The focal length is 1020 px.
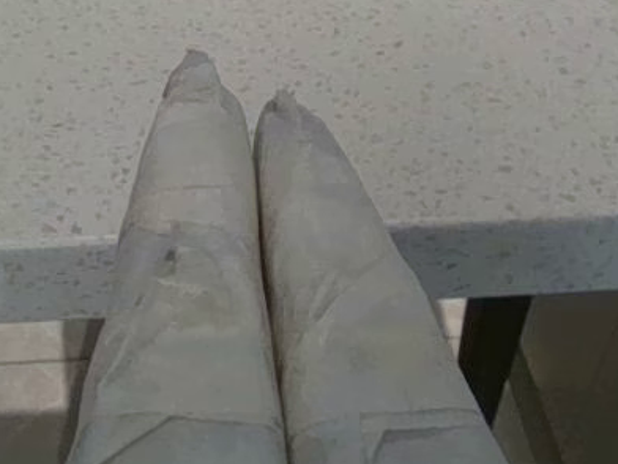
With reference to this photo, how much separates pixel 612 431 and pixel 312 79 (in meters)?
0.747

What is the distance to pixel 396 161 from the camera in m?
0.338

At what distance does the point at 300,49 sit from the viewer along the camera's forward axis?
0.374m

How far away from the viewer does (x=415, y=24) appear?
388 mm

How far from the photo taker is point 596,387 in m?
1.031

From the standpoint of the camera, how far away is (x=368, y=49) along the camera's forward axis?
37.6 centimetres

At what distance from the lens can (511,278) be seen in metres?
0.341

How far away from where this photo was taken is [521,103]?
0.362 m

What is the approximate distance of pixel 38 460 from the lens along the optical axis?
1.131 m

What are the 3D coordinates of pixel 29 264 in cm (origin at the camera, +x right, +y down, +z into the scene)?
(-8.7, 1.0, 30.4)

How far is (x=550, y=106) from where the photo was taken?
36.2cm

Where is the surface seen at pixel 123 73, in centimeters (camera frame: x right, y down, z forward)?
(-6.8, -5.8, 35.9)

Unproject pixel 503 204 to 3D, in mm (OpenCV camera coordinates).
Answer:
(60, -9, 329)
